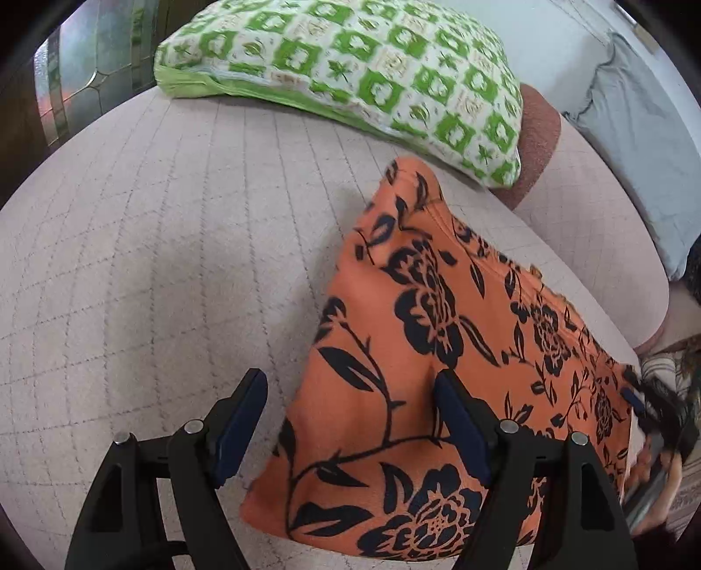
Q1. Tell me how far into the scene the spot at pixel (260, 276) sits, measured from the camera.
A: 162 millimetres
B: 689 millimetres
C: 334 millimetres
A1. A

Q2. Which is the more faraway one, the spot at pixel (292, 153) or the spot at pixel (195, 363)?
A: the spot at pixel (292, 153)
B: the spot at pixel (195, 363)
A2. A

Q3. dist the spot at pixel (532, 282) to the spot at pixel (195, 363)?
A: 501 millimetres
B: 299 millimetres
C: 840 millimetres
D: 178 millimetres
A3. B

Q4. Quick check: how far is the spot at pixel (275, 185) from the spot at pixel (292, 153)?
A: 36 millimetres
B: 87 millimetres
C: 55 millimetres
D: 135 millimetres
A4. C

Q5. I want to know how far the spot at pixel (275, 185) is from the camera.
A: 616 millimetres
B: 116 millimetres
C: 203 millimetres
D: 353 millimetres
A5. C

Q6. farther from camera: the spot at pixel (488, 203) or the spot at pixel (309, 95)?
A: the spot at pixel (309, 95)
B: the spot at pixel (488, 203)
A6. B

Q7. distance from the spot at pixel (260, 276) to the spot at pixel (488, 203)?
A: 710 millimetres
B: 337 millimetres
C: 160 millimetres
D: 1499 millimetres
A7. B

